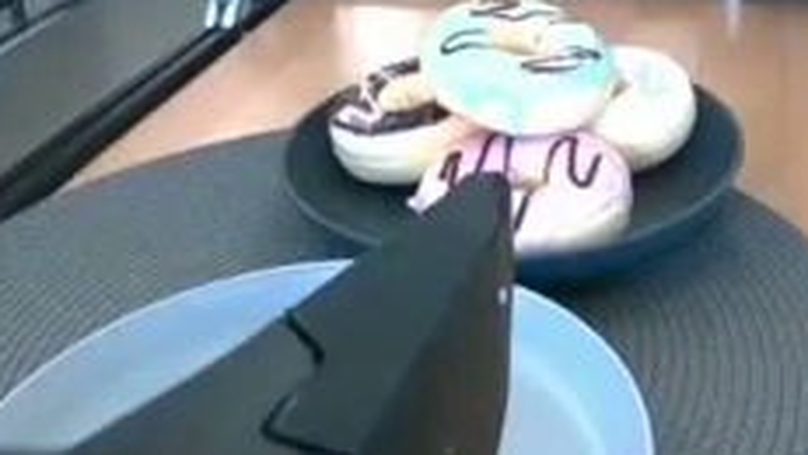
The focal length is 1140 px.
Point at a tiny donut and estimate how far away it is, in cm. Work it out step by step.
Pixel: (519, 68)
Endpoints: (424, 68), (613, 68)
Span in pixels = 613 - 424 = 189 px
True span ~ 8.0 cm
Distance from the camera = focal length * true span / span in pixels = 1140 * 8.0 / 189 = 48.3 cm
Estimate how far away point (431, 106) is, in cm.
49.0
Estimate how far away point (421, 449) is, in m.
0.074
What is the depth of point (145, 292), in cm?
43.9
